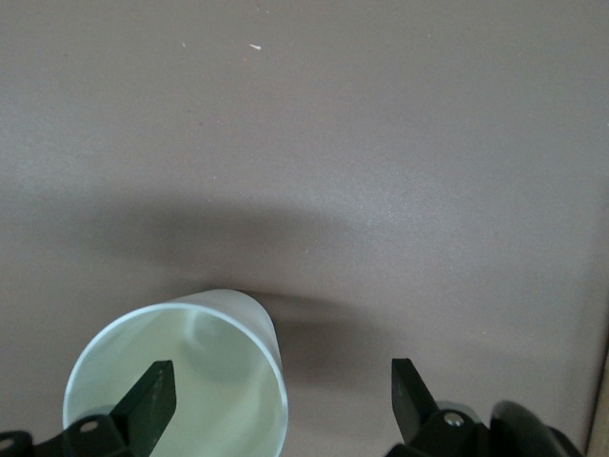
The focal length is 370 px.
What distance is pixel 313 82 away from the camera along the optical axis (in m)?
0.201

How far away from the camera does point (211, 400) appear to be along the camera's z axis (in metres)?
0.188

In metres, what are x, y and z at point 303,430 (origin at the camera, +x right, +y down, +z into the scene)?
(-0.002, 0.112, 0.205)

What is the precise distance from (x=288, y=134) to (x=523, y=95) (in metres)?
0.132

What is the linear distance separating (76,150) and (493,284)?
242mm

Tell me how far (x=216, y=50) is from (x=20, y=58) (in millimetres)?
107

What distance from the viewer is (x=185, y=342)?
20.2 centimetres

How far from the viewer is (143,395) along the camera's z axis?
0.121 meters

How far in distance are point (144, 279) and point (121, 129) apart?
84mm

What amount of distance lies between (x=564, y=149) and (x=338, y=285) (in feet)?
0.481

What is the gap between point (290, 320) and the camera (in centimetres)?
20.3

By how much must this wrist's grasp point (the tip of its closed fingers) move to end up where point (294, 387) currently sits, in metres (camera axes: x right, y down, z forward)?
(0.004, 0.028, 0.040)

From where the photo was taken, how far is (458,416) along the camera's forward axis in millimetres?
103

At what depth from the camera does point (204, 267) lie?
202 mm

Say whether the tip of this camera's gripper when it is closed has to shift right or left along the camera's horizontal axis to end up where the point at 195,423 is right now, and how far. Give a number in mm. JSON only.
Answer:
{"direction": "left", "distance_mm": 40}

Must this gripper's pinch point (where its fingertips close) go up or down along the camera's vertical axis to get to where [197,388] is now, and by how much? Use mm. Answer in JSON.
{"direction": "down", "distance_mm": 25}

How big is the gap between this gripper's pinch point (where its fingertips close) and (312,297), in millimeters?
48

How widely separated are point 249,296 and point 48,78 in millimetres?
163

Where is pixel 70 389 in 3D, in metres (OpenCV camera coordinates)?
(-0.080, 0.054, 0.123)

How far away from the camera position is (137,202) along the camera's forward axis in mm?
201

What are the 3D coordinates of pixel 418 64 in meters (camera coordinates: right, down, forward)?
(0.061, -0.091, 0.201)

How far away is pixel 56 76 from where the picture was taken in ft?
0.655
